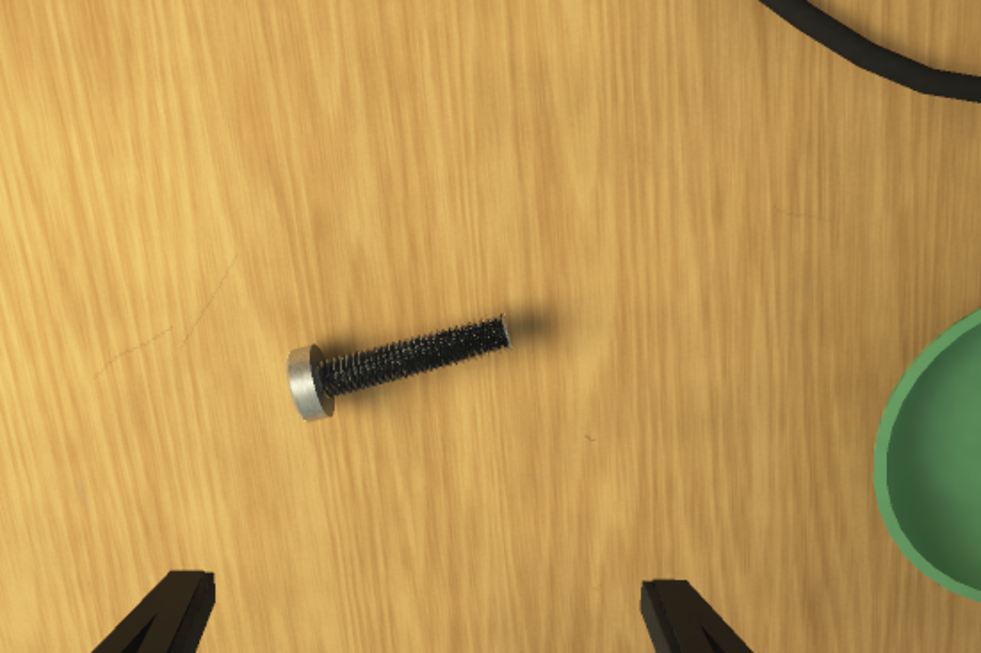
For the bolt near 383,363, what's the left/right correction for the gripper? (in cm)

1.1 cm to the left

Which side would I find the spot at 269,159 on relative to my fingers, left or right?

left

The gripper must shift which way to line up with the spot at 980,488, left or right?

right

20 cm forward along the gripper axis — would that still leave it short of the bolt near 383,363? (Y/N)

N

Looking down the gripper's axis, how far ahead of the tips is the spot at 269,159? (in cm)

about 10.8 cm

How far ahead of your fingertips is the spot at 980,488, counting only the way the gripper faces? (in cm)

about 10.4 cm

